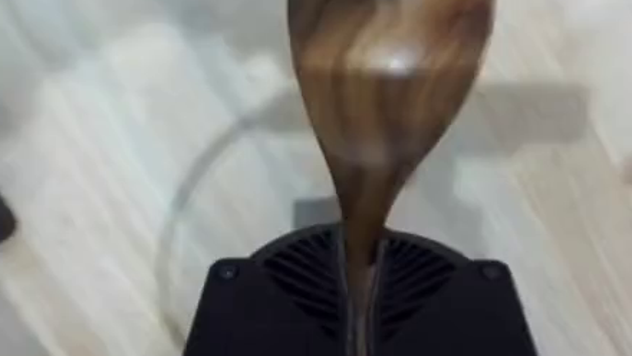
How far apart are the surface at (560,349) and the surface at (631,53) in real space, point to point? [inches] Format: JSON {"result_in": 6.3}
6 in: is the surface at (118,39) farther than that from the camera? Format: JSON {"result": true}
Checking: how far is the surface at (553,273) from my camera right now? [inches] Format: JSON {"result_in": 10.8}
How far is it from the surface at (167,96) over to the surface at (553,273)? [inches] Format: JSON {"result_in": 8.8}
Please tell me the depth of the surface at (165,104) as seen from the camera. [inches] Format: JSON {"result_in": 10.9}
